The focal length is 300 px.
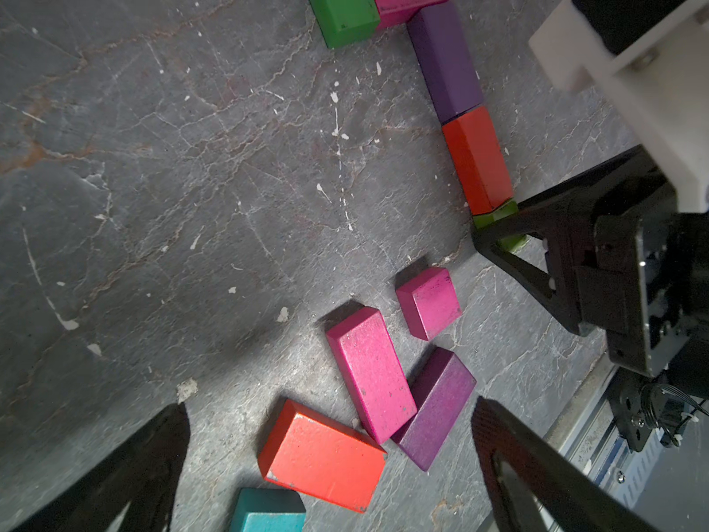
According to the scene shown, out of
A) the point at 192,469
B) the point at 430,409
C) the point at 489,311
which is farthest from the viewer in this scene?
the point at 489,311

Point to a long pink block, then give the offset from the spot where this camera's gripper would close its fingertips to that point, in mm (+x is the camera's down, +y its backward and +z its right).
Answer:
(369, 373), offset (5, -61, 15)

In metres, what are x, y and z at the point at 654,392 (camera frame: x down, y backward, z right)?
(0.113, -0.312, 0.284)

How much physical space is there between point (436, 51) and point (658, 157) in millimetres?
124

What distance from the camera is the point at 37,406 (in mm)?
103

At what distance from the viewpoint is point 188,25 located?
125mm

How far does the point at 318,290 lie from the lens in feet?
0.521

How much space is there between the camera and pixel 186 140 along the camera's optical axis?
125 mm

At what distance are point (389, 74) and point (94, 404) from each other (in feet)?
0.703

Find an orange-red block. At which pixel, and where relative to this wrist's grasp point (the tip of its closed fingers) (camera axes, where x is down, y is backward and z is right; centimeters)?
[321, 455], offset (3.8, -4.8, -0.8)

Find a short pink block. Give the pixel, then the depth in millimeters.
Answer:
[429, 301], 177 millimeters

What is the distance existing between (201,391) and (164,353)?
2.3 cm

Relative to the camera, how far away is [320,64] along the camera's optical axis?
157mm

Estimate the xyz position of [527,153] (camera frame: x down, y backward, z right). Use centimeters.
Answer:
(-8.5, -24.8, 13.8)

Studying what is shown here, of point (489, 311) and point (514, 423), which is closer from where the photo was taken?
point (514, 423)

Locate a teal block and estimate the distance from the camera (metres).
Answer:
(268, 511), 0.133 metres

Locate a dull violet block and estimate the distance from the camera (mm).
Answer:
[436,410], 182 mm

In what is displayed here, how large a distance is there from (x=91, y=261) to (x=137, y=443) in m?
0.076

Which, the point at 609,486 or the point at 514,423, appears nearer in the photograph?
the point at 514,423

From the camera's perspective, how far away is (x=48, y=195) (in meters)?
0.103

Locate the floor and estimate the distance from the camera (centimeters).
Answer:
(91,230), 10.9 centimeters

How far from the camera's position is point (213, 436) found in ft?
0.439

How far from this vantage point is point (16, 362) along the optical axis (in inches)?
3.92
